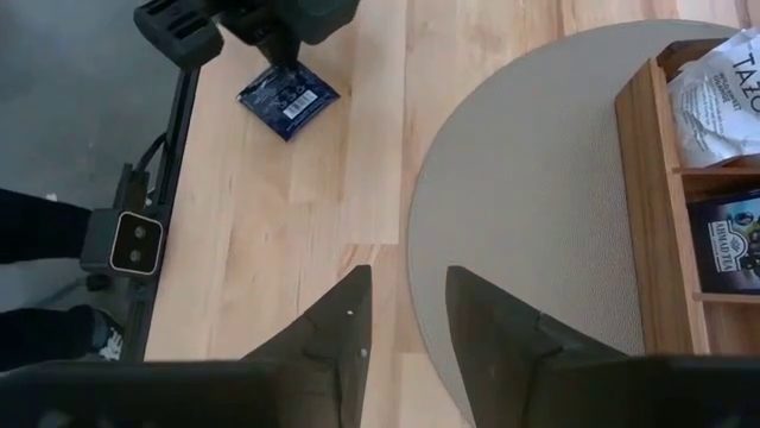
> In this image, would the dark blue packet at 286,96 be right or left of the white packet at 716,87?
left
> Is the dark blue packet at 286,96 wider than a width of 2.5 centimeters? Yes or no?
yes
